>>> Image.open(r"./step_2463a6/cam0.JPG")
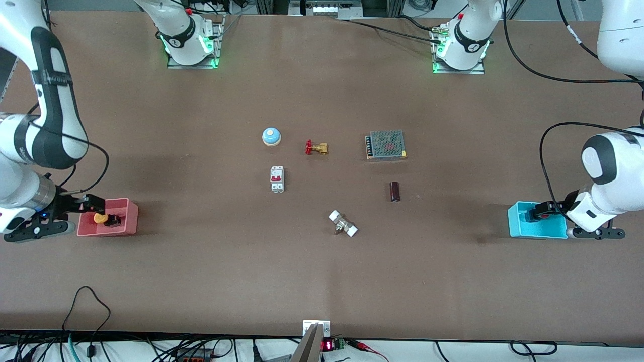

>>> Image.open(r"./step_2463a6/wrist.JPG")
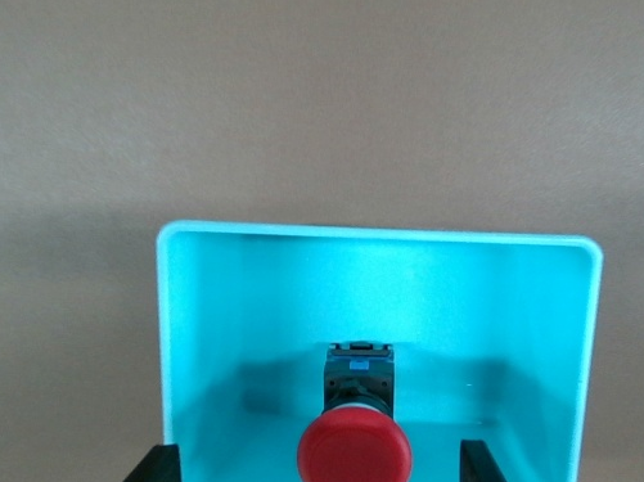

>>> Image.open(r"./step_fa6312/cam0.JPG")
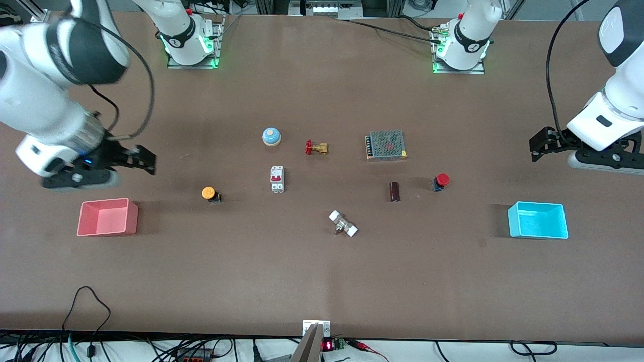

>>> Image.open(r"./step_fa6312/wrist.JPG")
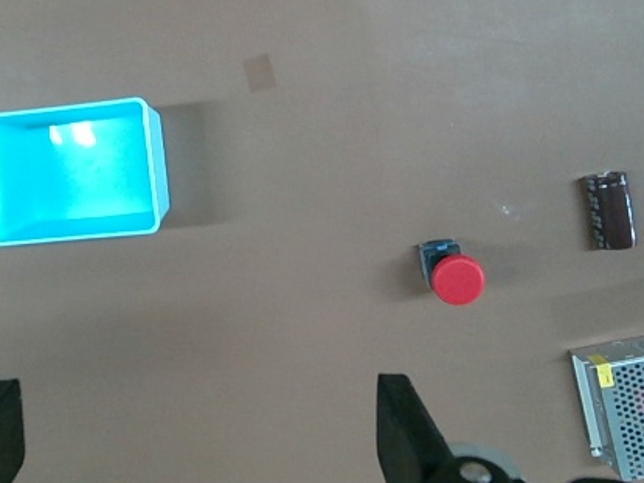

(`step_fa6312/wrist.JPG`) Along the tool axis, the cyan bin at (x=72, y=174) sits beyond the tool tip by 0.394 metres.
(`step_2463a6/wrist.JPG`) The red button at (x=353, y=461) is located 0.012 metres from the end effector's fingertips.
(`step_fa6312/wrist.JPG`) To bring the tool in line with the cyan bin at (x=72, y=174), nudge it left.
